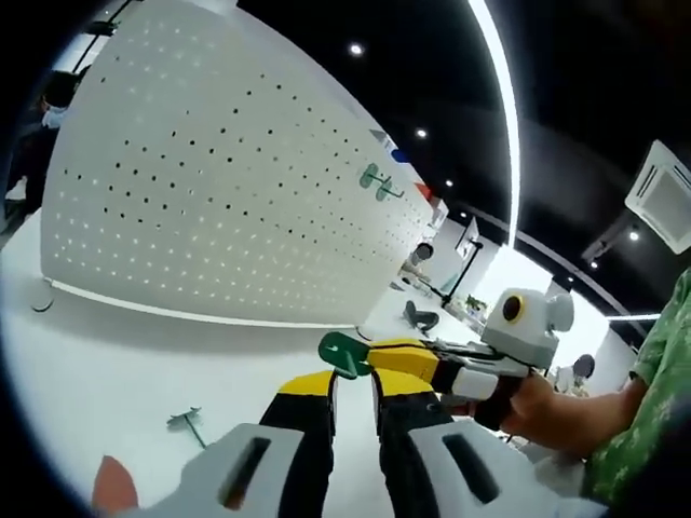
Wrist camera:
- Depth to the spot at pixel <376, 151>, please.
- 34.0cm
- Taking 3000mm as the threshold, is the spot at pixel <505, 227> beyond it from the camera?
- yes
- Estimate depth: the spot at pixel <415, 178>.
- 440.0cm
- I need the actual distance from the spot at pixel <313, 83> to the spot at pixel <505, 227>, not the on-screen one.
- 539.0cm
